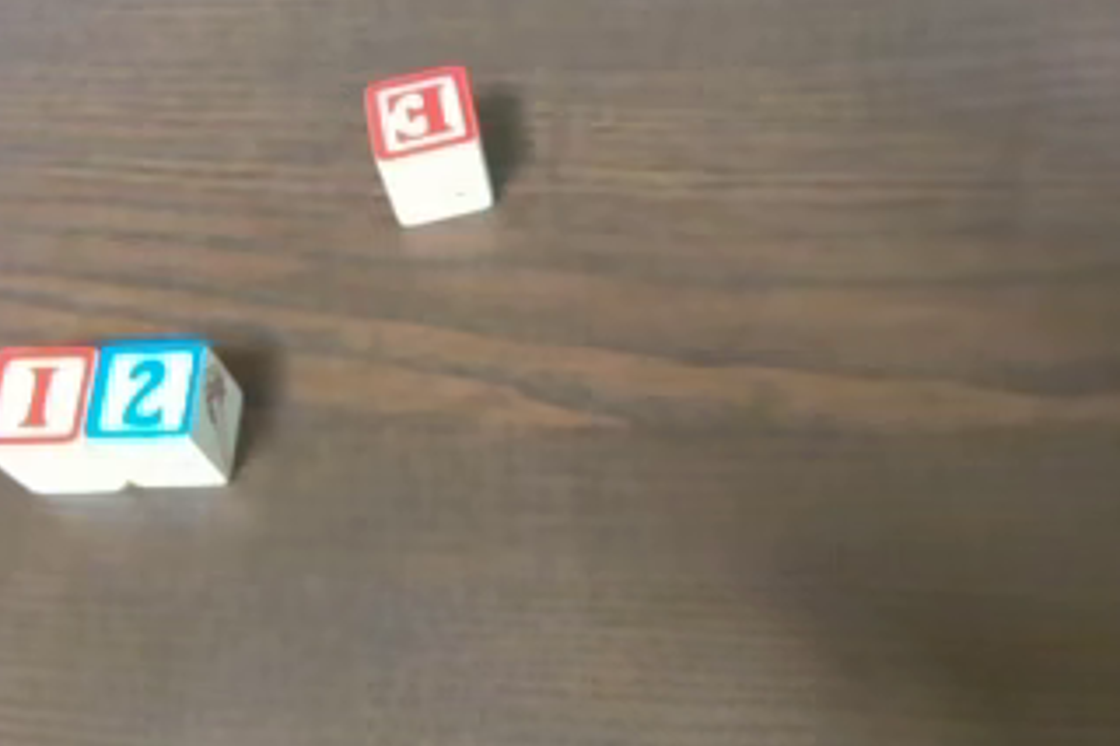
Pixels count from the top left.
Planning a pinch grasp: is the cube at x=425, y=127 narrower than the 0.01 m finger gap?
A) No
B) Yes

A

